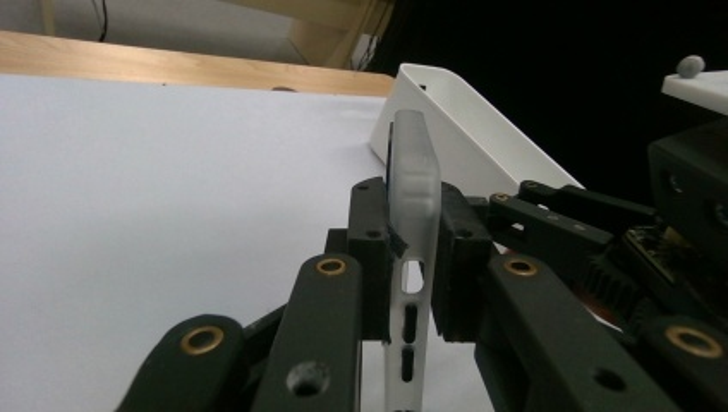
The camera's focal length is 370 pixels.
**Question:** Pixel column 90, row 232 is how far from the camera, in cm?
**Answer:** ~22.1 cm

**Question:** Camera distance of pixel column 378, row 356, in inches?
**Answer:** ~9.6 in

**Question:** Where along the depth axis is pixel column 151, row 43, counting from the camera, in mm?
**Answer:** ~1550 mm

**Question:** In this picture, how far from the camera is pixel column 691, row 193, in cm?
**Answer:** ~10.5 cm

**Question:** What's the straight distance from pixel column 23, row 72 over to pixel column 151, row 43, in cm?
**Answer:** ~148.4 cm

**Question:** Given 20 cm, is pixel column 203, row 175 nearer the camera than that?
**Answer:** nope

